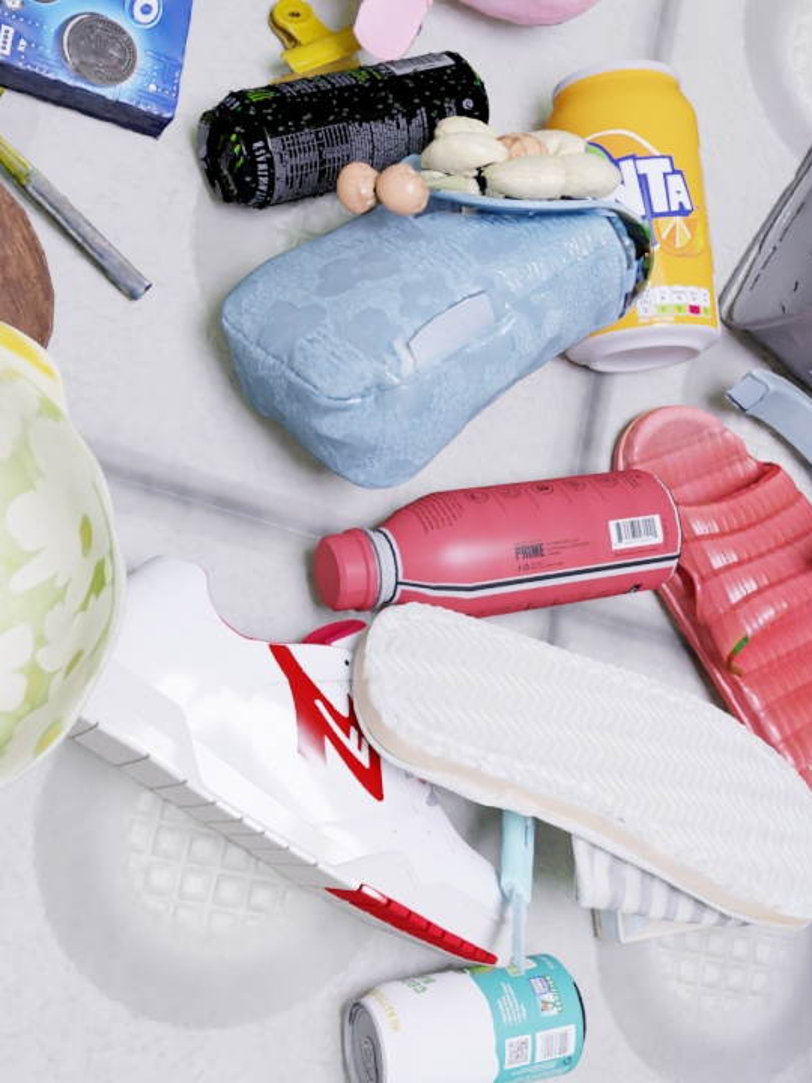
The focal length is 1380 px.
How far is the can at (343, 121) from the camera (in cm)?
64.9
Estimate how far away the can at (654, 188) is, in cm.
70.3
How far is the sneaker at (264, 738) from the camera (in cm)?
59.4
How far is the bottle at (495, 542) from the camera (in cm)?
65.4
